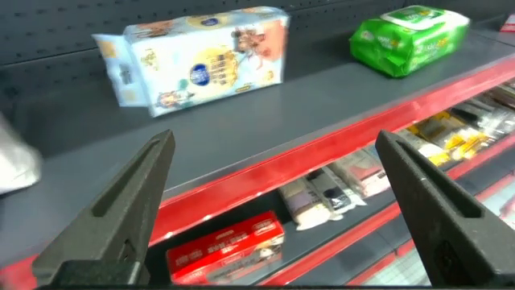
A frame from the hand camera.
is the matching pack at pixel [193, 60] thinner than 20 cm across
(Y/N)
=> Y
how long the matching pack at pixel [193, 60] in real life
In centimeters, please.
=> 26.4
Need to know the nearer one: the matching pack at pixel [193, 60] or the green pack at pixel [409, 36].
=> matching pack
